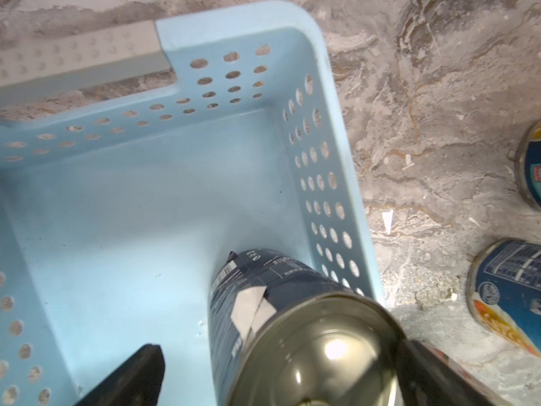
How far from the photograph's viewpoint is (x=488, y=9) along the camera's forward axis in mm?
201

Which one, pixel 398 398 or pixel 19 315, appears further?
pixel 19 315

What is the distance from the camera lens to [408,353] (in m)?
0.081

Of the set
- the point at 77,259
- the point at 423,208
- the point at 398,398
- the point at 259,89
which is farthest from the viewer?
the point at 423,208

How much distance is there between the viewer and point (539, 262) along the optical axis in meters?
0.173

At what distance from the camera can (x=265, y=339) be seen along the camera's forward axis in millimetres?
80

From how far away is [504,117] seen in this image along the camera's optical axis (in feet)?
0.685

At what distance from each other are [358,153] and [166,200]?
148mm

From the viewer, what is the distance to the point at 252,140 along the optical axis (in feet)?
0.602

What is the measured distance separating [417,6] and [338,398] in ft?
0.830

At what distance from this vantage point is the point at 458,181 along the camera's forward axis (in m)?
0.206

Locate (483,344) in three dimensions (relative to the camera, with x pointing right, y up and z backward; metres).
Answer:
(0.197, -0.122, -0.218)

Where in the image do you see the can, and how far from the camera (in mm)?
(331,351), 83 mm

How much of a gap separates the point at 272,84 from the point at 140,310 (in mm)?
170

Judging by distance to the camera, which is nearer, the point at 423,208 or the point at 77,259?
the point at 77,259

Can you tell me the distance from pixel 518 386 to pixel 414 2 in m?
0.339

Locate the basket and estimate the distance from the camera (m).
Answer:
(315, 144), 0.131 m

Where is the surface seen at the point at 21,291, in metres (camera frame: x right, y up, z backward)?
(-0.158, -0.053, -0.162)

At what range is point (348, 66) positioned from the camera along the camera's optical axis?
0.190 m
